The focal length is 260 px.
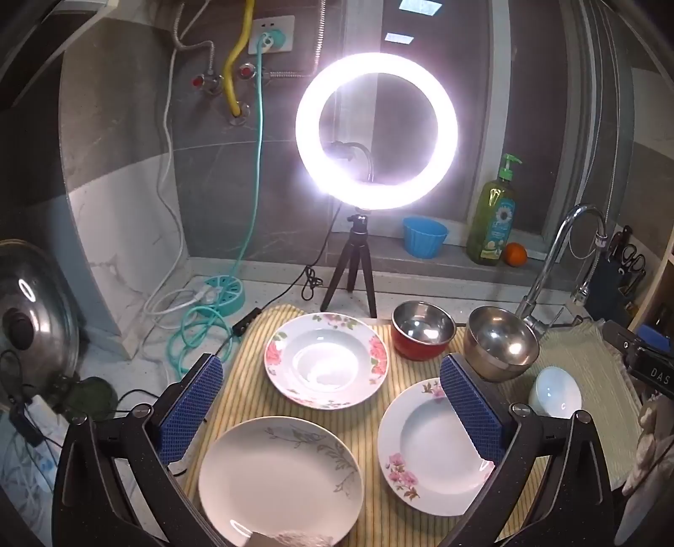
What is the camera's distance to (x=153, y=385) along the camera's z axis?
1.099 feet

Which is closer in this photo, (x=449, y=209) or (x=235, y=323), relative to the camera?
(x=235, y=323)

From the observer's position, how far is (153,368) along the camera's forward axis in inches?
14.24

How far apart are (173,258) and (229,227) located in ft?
0.518

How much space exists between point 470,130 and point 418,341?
54.3 centimetres

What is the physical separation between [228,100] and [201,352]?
0.463m

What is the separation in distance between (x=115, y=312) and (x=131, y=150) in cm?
29.5

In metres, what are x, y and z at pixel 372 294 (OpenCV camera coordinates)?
(0.077, 0.030, 0.500)

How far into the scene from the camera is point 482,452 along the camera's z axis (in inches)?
2.39

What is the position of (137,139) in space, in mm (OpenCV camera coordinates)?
(-363, -260, 325)

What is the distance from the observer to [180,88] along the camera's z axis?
1.188ft

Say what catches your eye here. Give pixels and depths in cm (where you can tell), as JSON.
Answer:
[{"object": "orange", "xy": [516, 254], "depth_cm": 56.1}, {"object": "red-rose plate", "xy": [326, 359], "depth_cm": 38.5}, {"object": "glaring ring light", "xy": [376, 130]}, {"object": "grey leaf sprig", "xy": [343, 463], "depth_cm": 24.1}]

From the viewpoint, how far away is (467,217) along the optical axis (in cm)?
63.0

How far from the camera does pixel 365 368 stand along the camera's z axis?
36.5 centimetres

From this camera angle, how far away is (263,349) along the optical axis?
391mm

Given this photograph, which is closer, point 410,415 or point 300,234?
point 410,415

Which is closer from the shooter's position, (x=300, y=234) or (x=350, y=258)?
(x=350, y=258)

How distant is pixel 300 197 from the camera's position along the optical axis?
1.654 ft
